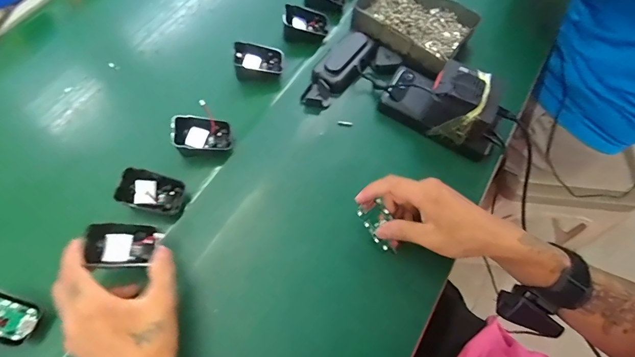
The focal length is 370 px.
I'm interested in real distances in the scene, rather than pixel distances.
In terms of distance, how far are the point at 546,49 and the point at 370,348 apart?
572mm

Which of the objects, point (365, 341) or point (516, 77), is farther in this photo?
point (516, 77)

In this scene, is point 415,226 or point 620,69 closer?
point 415,226

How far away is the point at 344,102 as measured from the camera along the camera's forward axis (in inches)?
20.37

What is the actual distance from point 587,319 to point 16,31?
846 mm

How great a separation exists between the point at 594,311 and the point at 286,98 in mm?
439

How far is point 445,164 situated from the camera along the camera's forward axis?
1.615 ft

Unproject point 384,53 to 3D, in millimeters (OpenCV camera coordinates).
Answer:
(95, -179, 526)

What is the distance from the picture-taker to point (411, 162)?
49.0 centimetres

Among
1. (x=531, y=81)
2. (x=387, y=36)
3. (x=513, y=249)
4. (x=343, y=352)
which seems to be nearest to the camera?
(x=513, y=249)

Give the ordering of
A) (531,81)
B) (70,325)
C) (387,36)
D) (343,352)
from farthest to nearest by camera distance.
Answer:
(531,81)
(387,36)
(343,352)
(70,325)

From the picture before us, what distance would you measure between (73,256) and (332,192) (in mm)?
273

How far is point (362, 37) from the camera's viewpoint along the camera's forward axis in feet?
1.706

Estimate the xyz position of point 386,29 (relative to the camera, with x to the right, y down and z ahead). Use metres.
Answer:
(0.096, -0.209, 0.517)

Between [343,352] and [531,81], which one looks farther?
[531,81]

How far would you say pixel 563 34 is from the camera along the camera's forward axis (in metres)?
0.606

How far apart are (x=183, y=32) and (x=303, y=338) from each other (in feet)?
1.554

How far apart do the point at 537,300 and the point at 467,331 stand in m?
0.210

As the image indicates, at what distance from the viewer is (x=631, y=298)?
0.369 m

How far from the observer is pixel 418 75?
0.503 metres

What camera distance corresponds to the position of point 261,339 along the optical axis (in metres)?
0.397

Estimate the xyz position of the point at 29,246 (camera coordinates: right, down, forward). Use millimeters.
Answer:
(-534, 126, 683)

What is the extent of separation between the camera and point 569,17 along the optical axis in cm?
59.1
